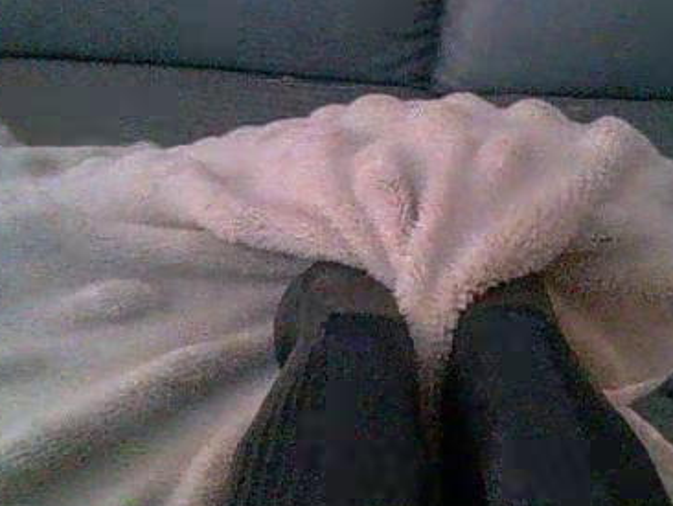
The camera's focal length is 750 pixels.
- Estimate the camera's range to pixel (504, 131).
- 11.2 cm.
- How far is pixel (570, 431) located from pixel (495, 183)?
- 4.4 cm.
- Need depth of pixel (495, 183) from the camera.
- 9.9 cm.
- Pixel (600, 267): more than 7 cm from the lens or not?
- Yes.
